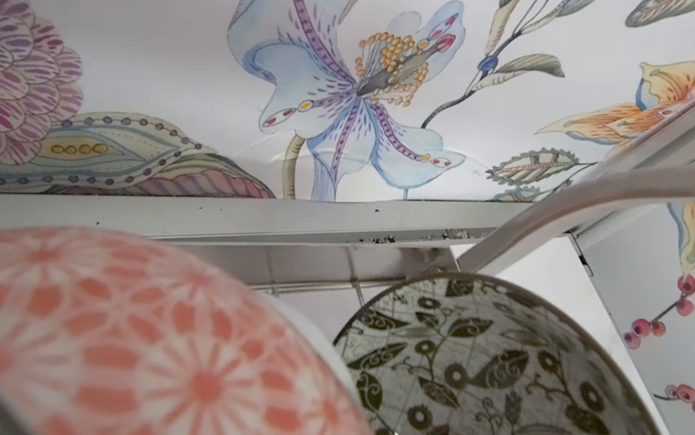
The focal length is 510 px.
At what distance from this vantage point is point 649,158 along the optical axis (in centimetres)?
41.6

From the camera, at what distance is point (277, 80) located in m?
0.245

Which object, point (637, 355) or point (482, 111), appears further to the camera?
point (637, 355)

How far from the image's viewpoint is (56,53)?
0.631 feet

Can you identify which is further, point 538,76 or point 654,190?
point 538,76

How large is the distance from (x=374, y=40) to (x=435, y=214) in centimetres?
15.0

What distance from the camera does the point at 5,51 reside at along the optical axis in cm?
18.4

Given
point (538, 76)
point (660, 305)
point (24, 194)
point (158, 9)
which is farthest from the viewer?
point (660, 305)

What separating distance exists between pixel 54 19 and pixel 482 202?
0.313 metres

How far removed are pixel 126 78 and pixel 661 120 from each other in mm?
398

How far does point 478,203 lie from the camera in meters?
0.403

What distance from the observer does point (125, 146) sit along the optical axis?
238 mm

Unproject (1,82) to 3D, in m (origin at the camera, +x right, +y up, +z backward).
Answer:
(-0.126, 0.047, -0.193)

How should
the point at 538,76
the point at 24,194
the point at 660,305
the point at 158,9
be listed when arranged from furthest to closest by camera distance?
the point at 660,305 → the point at 538,76 → the point at 24,194 → the point at 158,9

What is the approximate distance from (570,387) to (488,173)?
0.253m

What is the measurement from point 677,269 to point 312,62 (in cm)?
37.0

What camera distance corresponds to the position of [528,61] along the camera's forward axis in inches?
11.61

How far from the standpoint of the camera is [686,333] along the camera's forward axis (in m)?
0.423

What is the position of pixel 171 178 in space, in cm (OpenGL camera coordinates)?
(-8.8, 1.9, -26.4)

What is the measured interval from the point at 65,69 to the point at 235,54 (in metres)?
0.065

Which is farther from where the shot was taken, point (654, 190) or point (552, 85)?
point (552, 85)

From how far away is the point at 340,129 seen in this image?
0.294 m

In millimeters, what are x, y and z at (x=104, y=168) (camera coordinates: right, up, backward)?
(-111, 22, -241)
